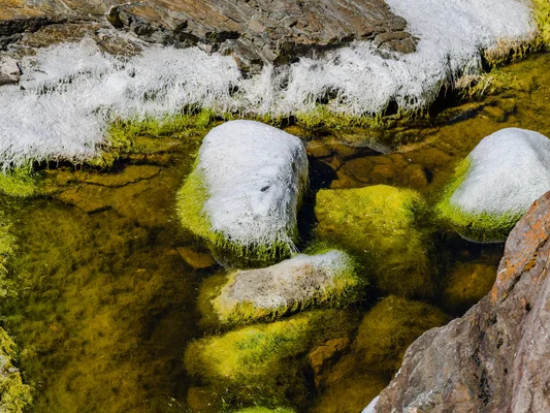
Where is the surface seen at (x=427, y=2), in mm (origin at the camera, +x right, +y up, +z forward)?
(3024, 4037, 13796)

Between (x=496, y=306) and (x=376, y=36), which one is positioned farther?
(x=376, y=36)

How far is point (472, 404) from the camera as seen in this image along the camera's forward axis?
14.9 feet

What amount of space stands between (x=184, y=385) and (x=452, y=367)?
137 inches

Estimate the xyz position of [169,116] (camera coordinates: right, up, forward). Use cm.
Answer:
(-171, 147, 1127)

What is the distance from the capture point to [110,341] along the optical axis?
783 centimetres

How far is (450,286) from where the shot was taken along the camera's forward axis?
878 cm

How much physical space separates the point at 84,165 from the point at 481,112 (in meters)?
6.87

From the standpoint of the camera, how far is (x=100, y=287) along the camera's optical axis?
8.45m

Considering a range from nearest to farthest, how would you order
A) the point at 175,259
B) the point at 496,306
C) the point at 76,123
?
the point at 496,306, the point at 175,259, the point at 76,123

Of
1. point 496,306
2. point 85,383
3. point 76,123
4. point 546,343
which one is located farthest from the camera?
point 76,123

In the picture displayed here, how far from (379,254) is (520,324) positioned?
479 centimetres

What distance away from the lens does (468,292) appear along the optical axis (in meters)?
8.68

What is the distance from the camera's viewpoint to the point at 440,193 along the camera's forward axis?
1033cm

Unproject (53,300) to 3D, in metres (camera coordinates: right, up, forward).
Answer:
(-2.64, -1.12, 8.23)

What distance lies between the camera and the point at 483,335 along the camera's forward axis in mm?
4835

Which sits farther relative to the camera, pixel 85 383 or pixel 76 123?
pixel 76 123

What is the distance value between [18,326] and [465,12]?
10318 mm

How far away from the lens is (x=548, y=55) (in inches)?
550

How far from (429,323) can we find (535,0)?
31.6ft

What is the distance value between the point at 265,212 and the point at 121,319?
2.26 meters

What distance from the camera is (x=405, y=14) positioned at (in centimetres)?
1319
